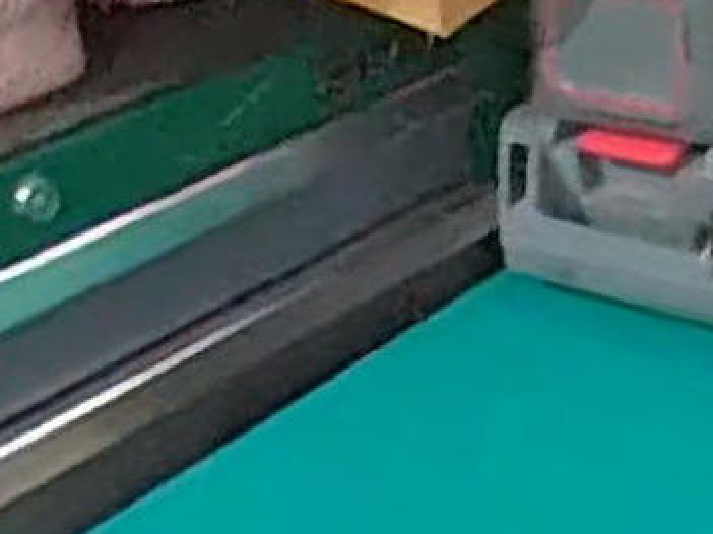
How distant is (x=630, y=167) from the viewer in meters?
0.762

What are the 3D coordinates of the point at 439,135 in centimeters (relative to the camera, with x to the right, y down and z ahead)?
(4.5, -7.0, 84.3)

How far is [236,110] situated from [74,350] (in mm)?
137

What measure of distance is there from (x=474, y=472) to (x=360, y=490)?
0.194 ft

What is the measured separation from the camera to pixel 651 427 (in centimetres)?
78.2

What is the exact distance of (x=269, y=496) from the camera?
2.363ft

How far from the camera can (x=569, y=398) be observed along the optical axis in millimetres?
770

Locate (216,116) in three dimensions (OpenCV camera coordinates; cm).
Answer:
(-6.6, -7.1, 75.8)

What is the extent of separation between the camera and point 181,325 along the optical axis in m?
0.774

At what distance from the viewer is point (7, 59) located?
0.722 m

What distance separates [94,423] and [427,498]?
0.159 meters

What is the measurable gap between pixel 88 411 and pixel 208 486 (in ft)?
0.254

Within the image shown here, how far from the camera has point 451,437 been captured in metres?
0.754

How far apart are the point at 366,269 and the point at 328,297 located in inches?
1.11

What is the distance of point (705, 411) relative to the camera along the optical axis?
0.786m

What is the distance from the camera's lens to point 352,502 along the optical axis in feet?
2.417

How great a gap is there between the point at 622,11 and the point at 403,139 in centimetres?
14.7

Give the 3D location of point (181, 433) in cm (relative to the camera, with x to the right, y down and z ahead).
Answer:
(-8.4, 8.0, 77.4)
